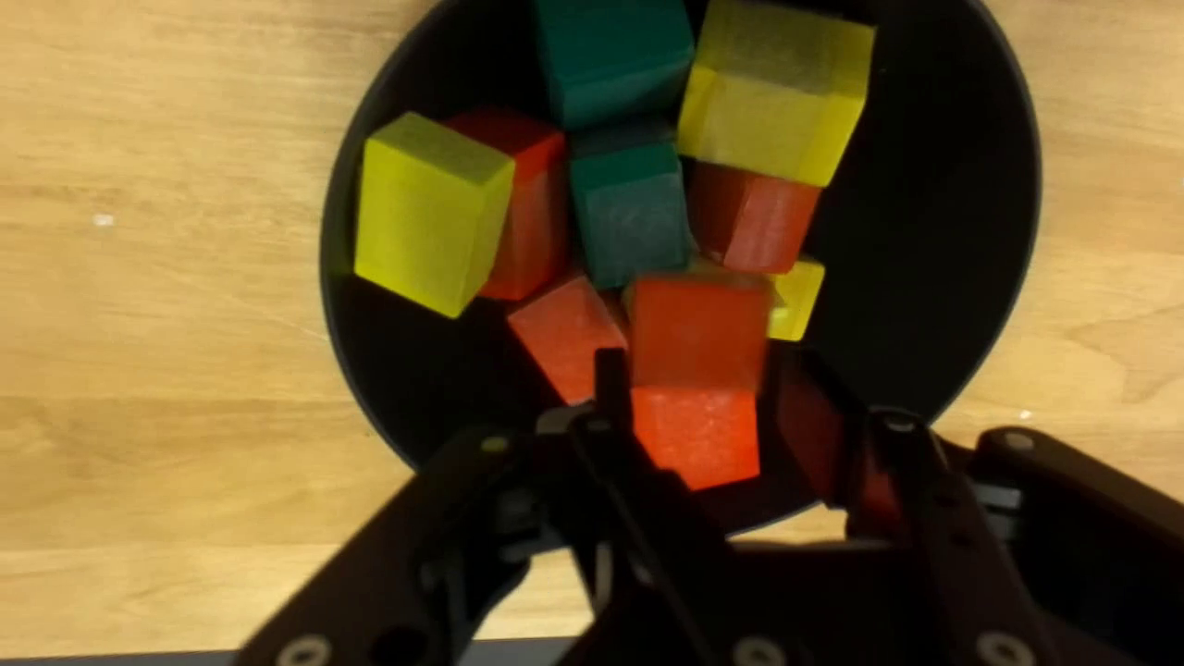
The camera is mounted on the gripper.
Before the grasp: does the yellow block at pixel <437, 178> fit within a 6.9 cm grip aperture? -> Yes.
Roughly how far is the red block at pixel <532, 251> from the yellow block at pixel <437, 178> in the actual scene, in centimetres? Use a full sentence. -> Taking depth into account, the red block at pixel <532, 251> and the yellow block at pixel <437, 178> are 3.8 cm apart.
